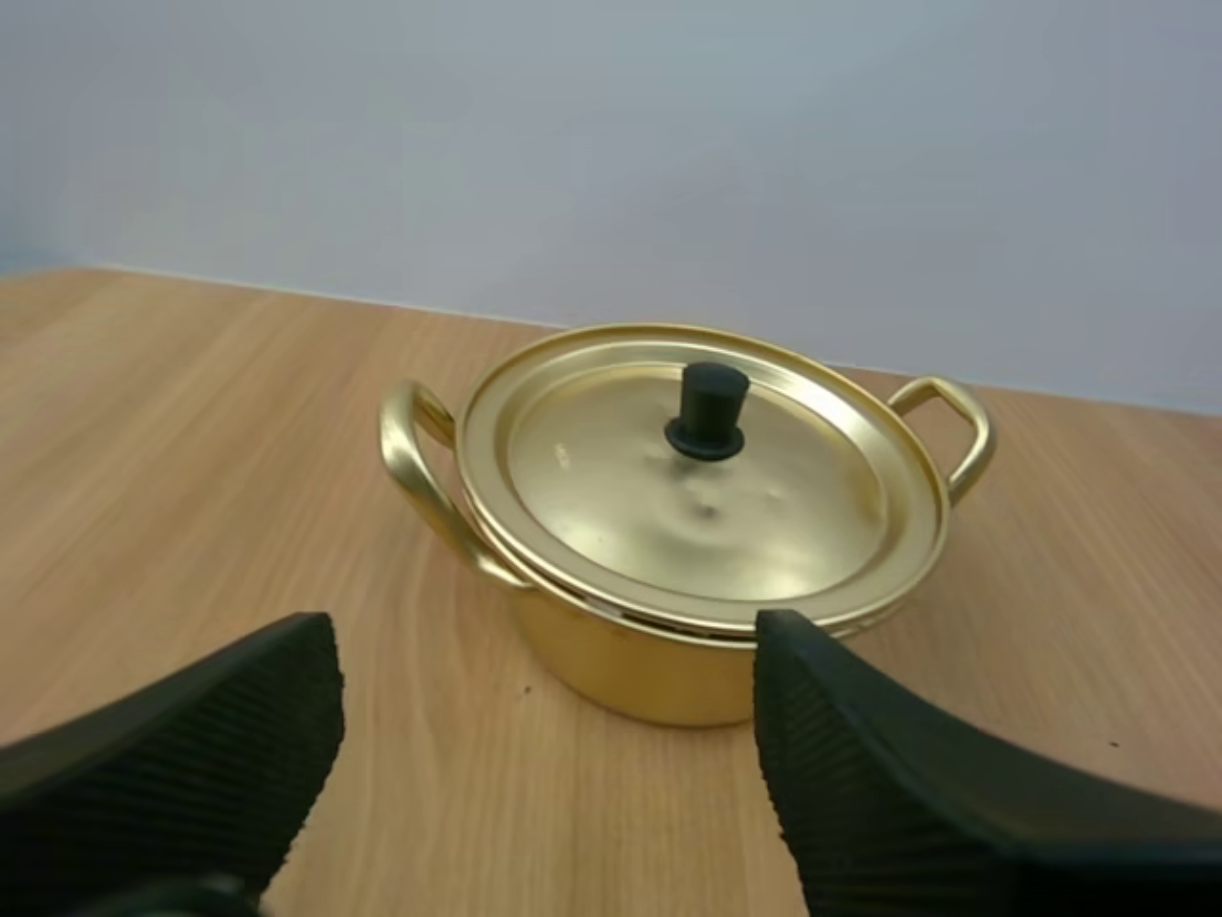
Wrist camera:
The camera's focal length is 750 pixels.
What's the z-distance of the pot near [673, 482] from the camera (mm)?
Answer:
~234 mm
Determine the physical width of the pot near [673, 482]. I need it in mm.
Answer:
~160 mm
What's the camera depth reading for the black knob near [707, 434] (mm)?
Answer:
~244 mm
what is distance between the black knob near [707, 434] and the pot near [673, 482]
I need it in mm.
Answer:
~22 mm
